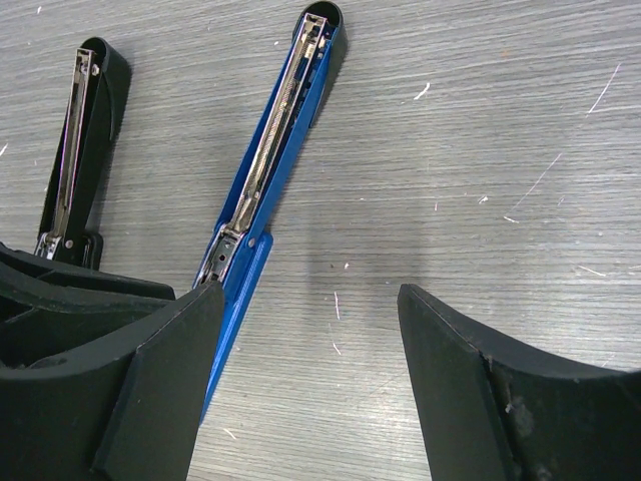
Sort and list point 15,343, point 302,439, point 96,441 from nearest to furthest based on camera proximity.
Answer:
1. point 96,441
2. point 15,343
3. point 302,439

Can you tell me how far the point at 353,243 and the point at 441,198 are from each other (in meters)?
0.057

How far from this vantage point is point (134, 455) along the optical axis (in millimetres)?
80

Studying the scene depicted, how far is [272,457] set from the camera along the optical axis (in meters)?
0.251

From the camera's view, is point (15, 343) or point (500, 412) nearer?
point (500, 412)

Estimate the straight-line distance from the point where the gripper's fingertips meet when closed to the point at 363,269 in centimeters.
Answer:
9.4

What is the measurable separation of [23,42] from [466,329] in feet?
1.325

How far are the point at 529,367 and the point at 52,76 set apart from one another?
15.01 inches

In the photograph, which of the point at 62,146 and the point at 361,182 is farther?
the point at 62,146

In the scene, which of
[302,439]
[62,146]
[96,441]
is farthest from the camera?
[62,146]

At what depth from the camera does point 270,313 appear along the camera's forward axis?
0.834 feet

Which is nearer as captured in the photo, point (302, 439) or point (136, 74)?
point (302, 439)

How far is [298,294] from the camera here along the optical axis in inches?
9.81

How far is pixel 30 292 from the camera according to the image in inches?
5.15

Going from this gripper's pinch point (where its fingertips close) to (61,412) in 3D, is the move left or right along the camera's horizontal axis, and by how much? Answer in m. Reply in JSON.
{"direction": "left", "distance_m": 0.035}

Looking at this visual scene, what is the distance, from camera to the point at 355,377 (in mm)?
238

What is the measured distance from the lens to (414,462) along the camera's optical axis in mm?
226

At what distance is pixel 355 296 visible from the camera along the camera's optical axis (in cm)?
23.9

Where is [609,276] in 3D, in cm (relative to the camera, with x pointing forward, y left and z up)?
(20.1, -15.2, -1.6)

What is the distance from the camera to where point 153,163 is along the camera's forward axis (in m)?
0.283

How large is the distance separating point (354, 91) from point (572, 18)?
12.2cm

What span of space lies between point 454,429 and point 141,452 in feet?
0.231

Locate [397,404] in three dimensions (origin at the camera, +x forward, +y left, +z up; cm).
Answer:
(23.0, -4.8, -9.4)

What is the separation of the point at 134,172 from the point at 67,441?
0.852ft

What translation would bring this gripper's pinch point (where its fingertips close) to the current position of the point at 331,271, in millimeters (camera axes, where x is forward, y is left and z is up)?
(94, -12, 2)

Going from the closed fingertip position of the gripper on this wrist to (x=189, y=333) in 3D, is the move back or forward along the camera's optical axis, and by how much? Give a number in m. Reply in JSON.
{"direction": "back", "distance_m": 0.035}

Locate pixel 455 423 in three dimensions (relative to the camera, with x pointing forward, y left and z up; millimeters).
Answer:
(91, -33, -42)
